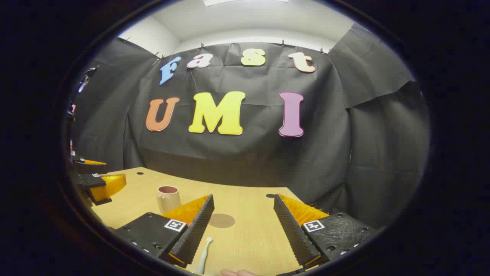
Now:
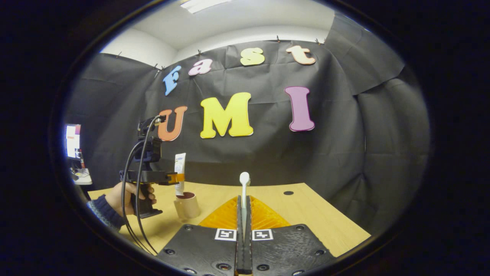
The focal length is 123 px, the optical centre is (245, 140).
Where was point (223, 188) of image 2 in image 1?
[205, 186]
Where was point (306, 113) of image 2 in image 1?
[297, 120]
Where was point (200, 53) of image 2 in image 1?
[202, 47]
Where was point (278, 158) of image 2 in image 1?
[263, 161]
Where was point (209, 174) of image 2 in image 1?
[193, 169]
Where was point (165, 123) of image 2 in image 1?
[154, 112]
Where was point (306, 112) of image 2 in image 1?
[297, 119]
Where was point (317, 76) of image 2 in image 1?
[313, 85]
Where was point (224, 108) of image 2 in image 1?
[216, 104]
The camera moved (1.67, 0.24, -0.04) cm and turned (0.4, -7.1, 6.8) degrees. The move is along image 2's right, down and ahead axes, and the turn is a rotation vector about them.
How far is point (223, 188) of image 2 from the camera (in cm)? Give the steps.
Same point in image 1: (205, 186)
Lens distortion: too large to triangulate
Estimated depth ≈ 69.2 cm
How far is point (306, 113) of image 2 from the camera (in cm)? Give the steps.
Same point in image 1: (297, 120)
Lens distortion: too large to triangulate
Estimated depth ≈ 59.7 cm
